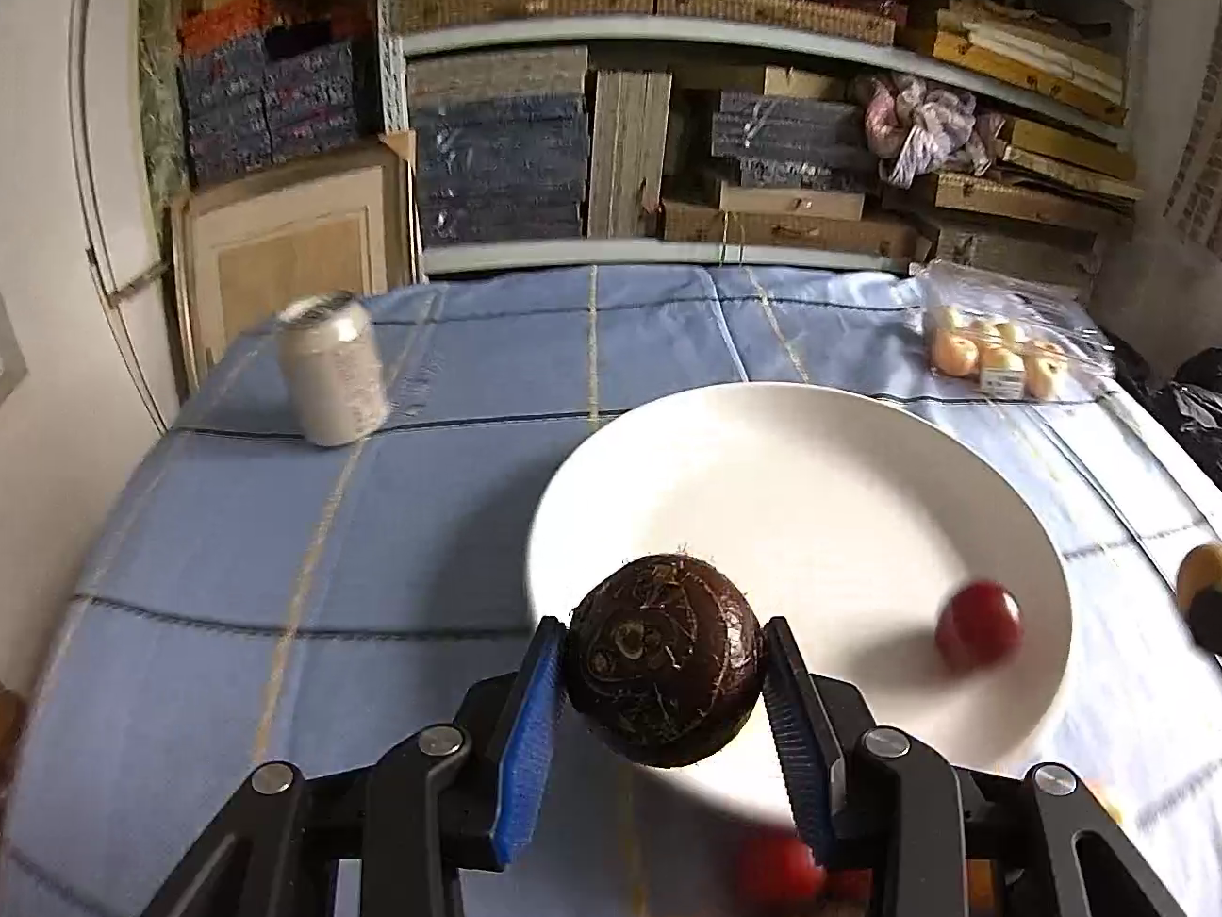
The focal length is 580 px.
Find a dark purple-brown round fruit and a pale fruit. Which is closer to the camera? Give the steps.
Dark purple-brown round fruit: pixel (665, 649), depth ≈ 10.2 cm
Pale fruit: pixel (953, 355), depth ≈ 43.2 cm
Comparison: 10.2 < 43.2
Answer: dark purple-brown round fruit
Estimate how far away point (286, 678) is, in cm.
21.3
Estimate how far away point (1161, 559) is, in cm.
28.7
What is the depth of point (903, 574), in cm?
27.4
